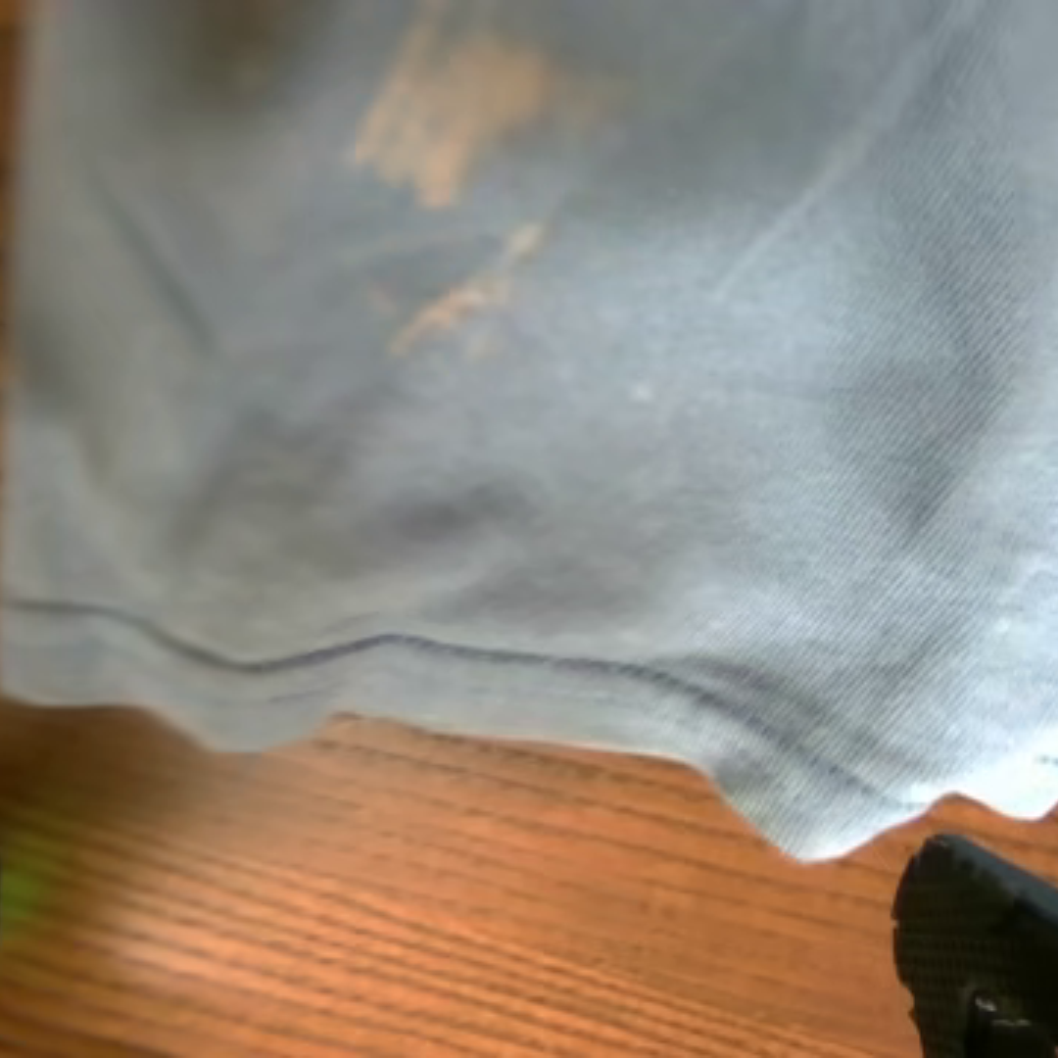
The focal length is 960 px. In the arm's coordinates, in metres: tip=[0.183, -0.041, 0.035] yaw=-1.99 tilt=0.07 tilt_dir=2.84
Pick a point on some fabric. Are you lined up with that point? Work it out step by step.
Fabric: at (706, 383)
Where the gripper would land: (444, 605)
Error right in the picture ≈ 0.032 m
Error up in the picture ≈ 0.033 m
Picture right, in the arm's axes = (cos(yaw), sin(yaw)) = (cos(-1.99), sin(-1.99)) = (-0.407, -0.913)
Picture up, in the arm's axes = (-sin(yaw), cos(yaw)) = (0.913, -0.407)
Move = error right × picture right + error up × picture up = 0.032 × (-0.407, -0.913) + 0.033 × (0.913, -0.407) = (0.017, -0.043) m
Goal = tip + move = (0.183, -0.041) + (0.017, -0.043) = (0.200, -0.084) m
Distance to move = √(0.017² + (-0.043)²) = 0.046 m
Lined up (within 0.02 m)? 0.046 ≥ 0.02, so no
